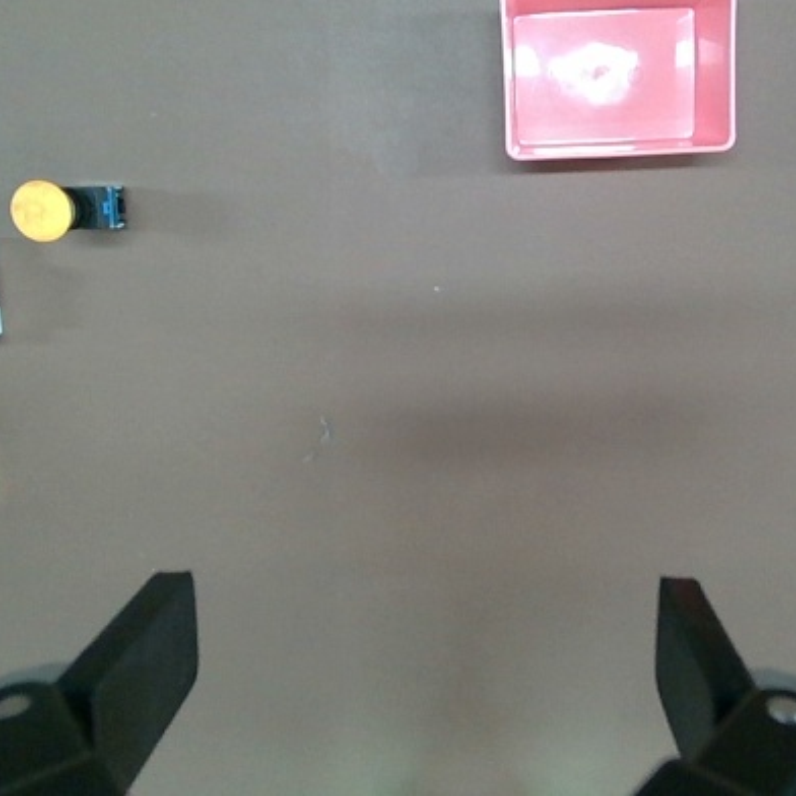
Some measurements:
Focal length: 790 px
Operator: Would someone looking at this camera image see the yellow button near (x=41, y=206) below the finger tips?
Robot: no
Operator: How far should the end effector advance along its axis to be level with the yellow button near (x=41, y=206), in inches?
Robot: 13.6 in
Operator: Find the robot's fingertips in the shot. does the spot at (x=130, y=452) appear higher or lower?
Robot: higher
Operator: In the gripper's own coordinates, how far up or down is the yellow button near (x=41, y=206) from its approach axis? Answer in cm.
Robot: up by 8.8 cm
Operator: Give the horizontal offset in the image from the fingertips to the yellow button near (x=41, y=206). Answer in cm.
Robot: left by 26.8 cm
